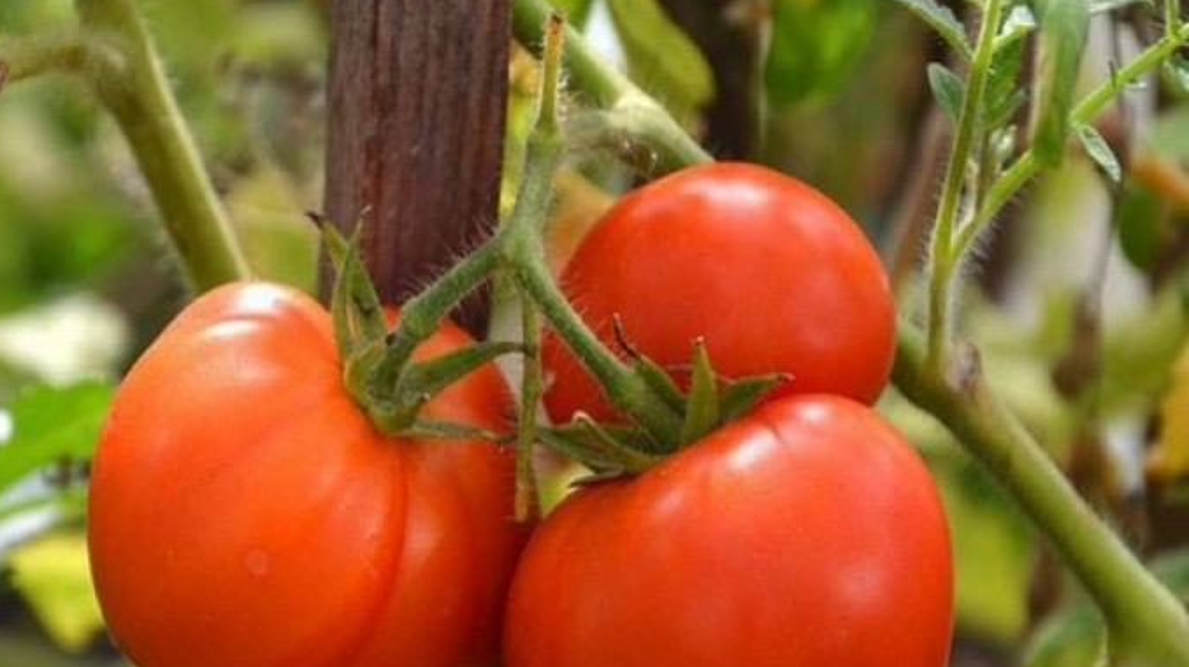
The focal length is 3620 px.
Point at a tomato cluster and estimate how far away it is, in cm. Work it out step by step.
Location: (617, 592)
Edges: (90, 529), (947, 543)
Apparent size = √((947 − 90)² + (543 − 529)²) = 857 px
Actual size ≈ 13.5 cm
Distance from the camera = focal length × actual size / apparent size = 3620 × 13.5 / 857 = 57.0 cm
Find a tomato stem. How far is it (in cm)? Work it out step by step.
Location: (536, 265)
Edges: (547, 16), (662, 441)
Apparent size = √((662 − 547)² + (441 − 16)²) = 440 px
Actual size ≈ 6.9 cm
Distance from the camera = focal length × actual size / apparent size = 3620 × 6.9 / 440 = 56.8 cm
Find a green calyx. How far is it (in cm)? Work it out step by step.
Location: (680, 434)
Edges: (568, 455), (784, 374)
Apparent size = √((784 − 568)² + (455 − 374)²) = 231 px
Actual size ≈ 3.7 cm
Distance from the camera = focal length × actual size / apparent size = 3620 × 3.7 / 231 = 58.0 cm
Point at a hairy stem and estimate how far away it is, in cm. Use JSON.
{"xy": [959, 179], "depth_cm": 59.4}
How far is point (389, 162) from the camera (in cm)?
63.5
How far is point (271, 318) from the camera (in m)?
0.58
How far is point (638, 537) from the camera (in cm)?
56.2
